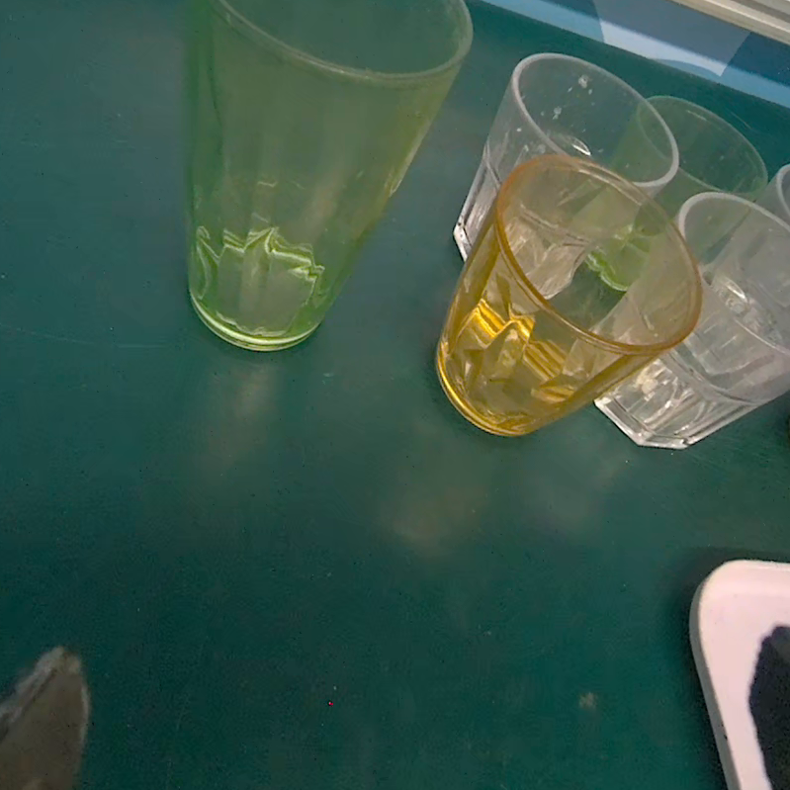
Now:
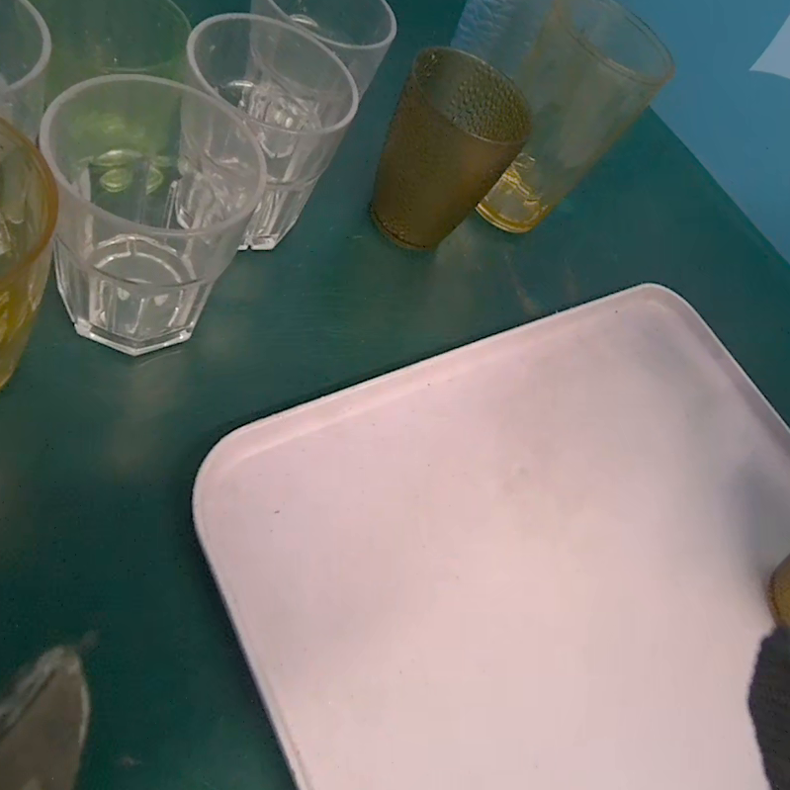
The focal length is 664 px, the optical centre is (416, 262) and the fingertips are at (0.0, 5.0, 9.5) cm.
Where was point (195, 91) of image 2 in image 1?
[788, 228]
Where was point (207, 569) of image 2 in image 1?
[697, 682]
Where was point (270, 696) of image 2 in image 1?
out of view
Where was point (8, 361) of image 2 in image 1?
[563, 410]
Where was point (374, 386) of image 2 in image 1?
out of view
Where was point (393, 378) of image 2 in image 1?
out of view
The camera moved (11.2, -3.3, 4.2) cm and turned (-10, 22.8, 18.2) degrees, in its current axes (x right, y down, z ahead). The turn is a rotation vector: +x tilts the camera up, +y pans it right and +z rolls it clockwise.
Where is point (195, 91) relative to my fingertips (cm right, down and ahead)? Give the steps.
Same point in image 1: (788, 228)
Lens distortion: small
Without the rotation = (788, 228) rotated by (10, -22.8, -18.2) degrees = (458, 55)
Shift in x = 458 - 195 = 263 px
Pixels from centre = 458 - 416 = 42 px
Depth = (focal length * move right - pixels from centre * move ahead) / shift = (664 * 11.2 - 42 * 4.2) / 263 = (7436.8 - 176.4) / 263 = 7260.4 / 263 = 27.6 cm
Right of the camera ≈ -9.2 cm
Down from the camera ≈ -6.7 cm
From the fingertips = (right, down, depth) - fingertips = (-9.2, -6.7, 27.6) - (0.0, 5.0, 9.5) = (-9.2, -11.7, 18.1) cm
Is that point where the fingertips would close? no
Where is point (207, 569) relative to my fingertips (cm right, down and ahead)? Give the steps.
Same point in image 1: (697, 682)
Lens distortion: small
Without the rotation = (697, 682) rotated by (10, -22.8, -18.2) degrees = (490, 453)
Shift in x = 490 - 207 = 283 px
Pixels from centre = 490 - 416 = 74 px
Depth = (focal length * move right - pixels from centre * move ahead) / shift = (664 * 11.2 - 74 * 4.2) / 283 = (7436.8 - 310.8) / 283 = 7126 / 283 = 25.2 cm
Right of the camera ≈ -7.9 cm
Down from the camera ≈ 10.8 cm
From the fingertips = (right, down, depth) - fingertips = (-7.9, 10.8, 25.2) - (0.0, 5.0, 9.5) = (-7.9, 5.8, 15.7) cm
Is that point where the fingertips would close? no
